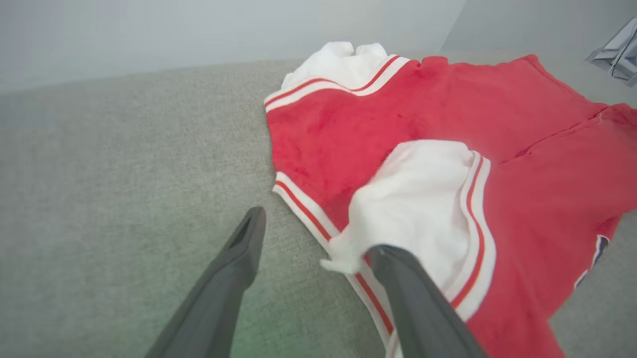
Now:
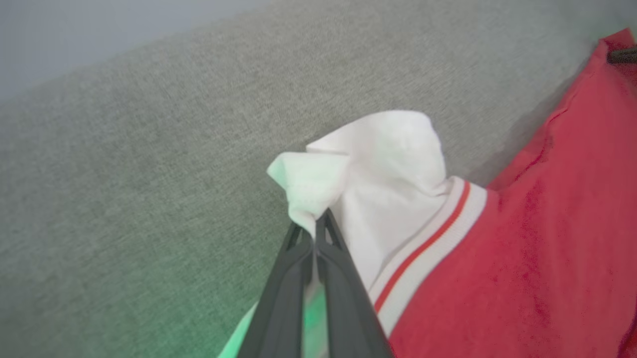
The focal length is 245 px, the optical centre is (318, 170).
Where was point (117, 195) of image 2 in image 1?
[244, 80]
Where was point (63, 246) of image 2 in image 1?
[217, 91]
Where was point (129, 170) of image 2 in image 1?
[250, 74]
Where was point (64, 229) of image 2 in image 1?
[218, 86]
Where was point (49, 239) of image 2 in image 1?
[211, 88]
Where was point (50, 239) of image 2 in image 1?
[211, 88]
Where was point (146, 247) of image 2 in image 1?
[255, 94]
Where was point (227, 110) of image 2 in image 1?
[298, 59]
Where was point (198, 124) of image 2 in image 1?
[284, 63]
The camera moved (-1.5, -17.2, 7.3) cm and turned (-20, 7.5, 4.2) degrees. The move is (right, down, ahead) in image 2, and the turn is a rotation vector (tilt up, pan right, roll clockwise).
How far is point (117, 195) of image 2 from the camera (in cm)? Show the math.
Match in image 1: (244, 80)
Lens distortion: small
Without the rotation = (244, 80) rotated by (20, -7.5, -4.2) degrees = (172, -37)
Parallax in y = -37 - 195 = -232 px
Pixels from centre = -37 - 170 = -207 px
Depth = (focal length * move down - pixels from centre * move ahead) / parallax = (245 * (-17.2) - (-207) * 7.3) / (-232) = (-4214 - (-1511.1)) / (-232) = -2702.9 / (-232) = 11.7 cm
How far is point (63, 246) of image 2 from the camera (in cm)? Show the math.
Match in image 1: (217, 91)
Lens distortion: too large to triangulate
Depth by eye ~ 10.3 cm
